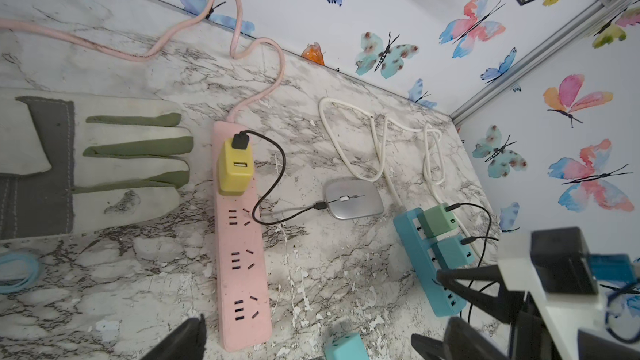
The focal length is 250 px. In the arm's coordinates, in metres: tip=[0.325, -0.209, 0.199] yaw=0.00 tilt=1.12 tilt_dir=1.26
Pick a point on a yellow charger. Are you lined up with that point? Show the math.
Yellow charger: at (235, 161)
Going straight down, the gripper lands at: (224, 341)
Error right in the picture ≈ -0.027 m, after correcting for the viewing angle (in raw pixels, the point is right of the landing spot)
Error up in the picture ≈ 0.135 m
Picture right, in the arm's axes = (cos(yaw), sin(yaw)) = (cos(0.00), sin(0.00)) = (1.000, 0.000)
Picture up, in the arm's axes = (-sin(yaw), cos(yaw)) = (0.000, 1.000)
Move = error right × picture right + error up × picture up = -0.027 × (1.000, 0.000) + 0.135 × (0.000, 1.000) = (-0.027, 0.135) m
Target = tip + move = (0.325, -0.209) + (-0.027, 0.135) = (0.298, -0.074) m
Distance to move = √((-0.027)² + 0.135²) = 0.138 m
Lined up (within 0.02 m)? 0.138 ≥ 0.02, so no
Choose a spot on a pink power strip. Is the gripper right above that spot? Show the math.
Pink power strip: at (242, 278)
Going straight down, the gripper lands at: (224, 341)
Error right in the picture ≈ 0.007 m
Error up in the picture ≈ 0.048 m
Picture right, in the arm's axes = (cos(yaw), sin(yaw)) = (cos(0.00), sin(0.00)) = (1.000, 0.000)
Picture up, in the arm's axes = (-sin(yaw), cos(yaw)) = (0.000, 1.000)
Move = error right × picture right + error up × picture up = 0.007 × (1.000, 0.000) + 0.048 × (0.000, 1.000) = (0.007, 0.048) m
Target = tip + move = (0.325, -0.209) + (0.007, 0.048) = (0.332, -0.161) m
Distance to move = √(0.007² + 0.048²) = 0.049 m
Lined up (within 0.02 m)? 0.049 ≥ 0.02, so no
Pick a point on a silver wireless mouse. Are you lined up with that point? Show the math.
Silver wireless mouse: at (352, 196)
Going straight down, the gripper lands at: (224, 341)
Error right in the picture ≈ 0.150 m
Error up in the picture ≈ 0.175 m
Picture right, in the arm's axes = (cos(yaw), sin(yaw)) = (cos(0.00), sin(0.00)) = (1.000, 0.000)
Picture up, in the arm's axes = (-sin(yaw), cos(yaw)) = (0.000, 1.000)
Move = error right × picture right + error up × picture up = 0.150 × (1.000, 0.000) + 0.175 × (0.000, 1.000) = (0.150, 0.175) m
Target = tip + move = (0.325, -0.209) + (0.150, 0.175) = (0.475, -0.034) m
Distance to move = √(0.150² + 0.175²) = 0.230 m
Lined up (within 0.02 m)? 0.230 ≥ 0.02, so no
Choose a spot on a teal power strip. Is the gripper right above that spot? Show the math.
Teal power strip: at (447, 303)
Going straight down, the gripper lands at: (224, 341)
Error right in the picture ≈ 0.312 m
Error up in the picture ≈ 0.049 m
Picture right, in the arm's axes = (cos(yaw), sin(yaw)) = (cos(0.00), sin(0.00)) = (1.000, 0.000)
Picture up, in the arm's axes = (-sin(yaw), cos(yaw)) = (0.000, 1.000)
Move = error right × picture right + error up × picture up = 0.312 × (1.000, 0.000) + 0.049 × (0.000, 1.000) = (0.312, 0.049) m
Target = tip + move = (0.325, -0.209) + (0.312, 0.049) = (0.637, -0.160) m
Distance to move = √(0.312² + 0.049²) = 0.316 m
Lined up (within 0.02 m)? 0.316 ≥ 0.02, so no
